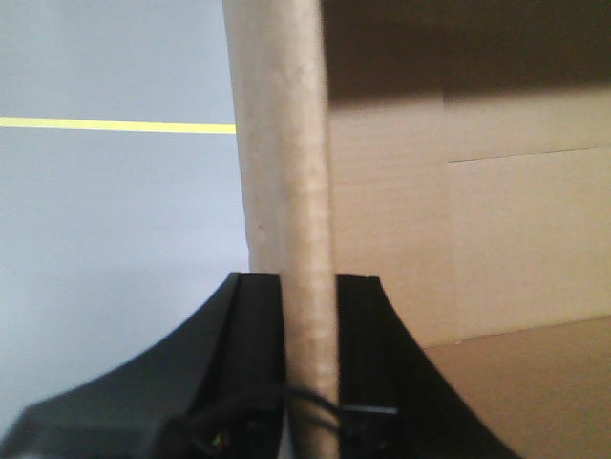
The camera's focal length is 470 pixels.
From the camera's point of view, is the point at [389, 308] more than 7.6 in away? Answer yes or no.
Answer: no
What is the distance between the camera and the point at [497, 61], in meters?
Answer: 0.309 m from the camera.
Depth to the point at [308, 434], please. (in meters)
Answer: Maybe 0.084 m.
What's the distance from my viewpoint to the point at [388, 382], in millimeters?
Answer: About 77 mm.
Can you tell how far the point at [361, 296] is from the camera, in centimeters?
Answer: Close to 10.0 cm.
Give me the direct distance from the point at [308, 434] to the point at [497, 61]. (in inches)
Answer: Best guess: 11.6 in.
